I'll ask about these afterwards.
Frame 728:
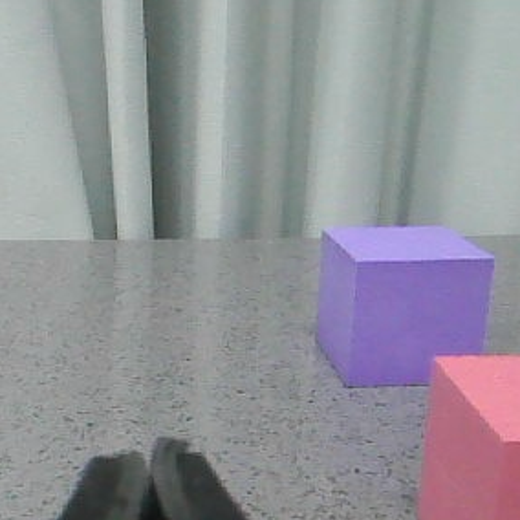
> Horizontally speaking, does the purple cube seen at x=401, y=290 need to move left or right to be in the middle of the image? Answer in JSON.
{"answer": "left"}
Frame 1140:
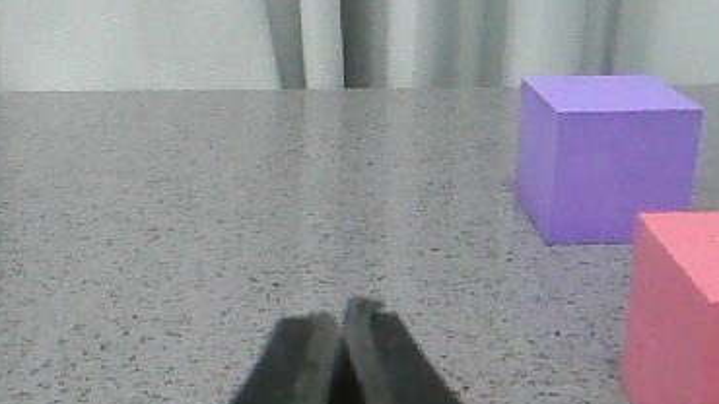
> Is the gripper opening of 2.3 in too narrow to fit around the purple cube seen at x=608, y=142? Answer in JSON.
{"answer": true}
